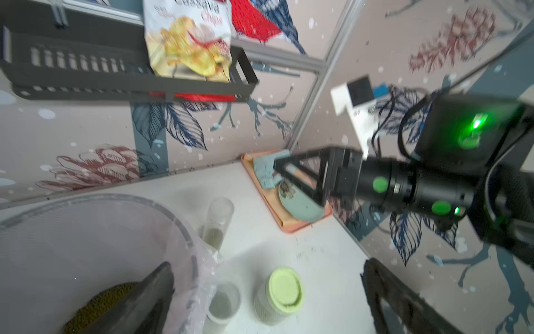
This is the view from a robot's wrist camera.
Which sideways direction, as seen in the image, moves the gripper away from the chips bag seen at (188, 27)?
right
Which side of the image would the pale green lid move toward on its way to the chips bag seen at (188, 27), the left or the right?
left
In the camera frame, which vertical direction should the end effector take to avoid the pale green lid: down or up?
up
Starting from the pale green lid, which way in the image do you go to reach the chips bag seen at (188, 27): up or down?
up
Would the gripper's fingertips be past the chips bag seen at (188, 27) after a 50 cm push forward?
yes
Would the fingertips end up short of the pale green lid if the gripper moved forward exactly 8 cm?
yes
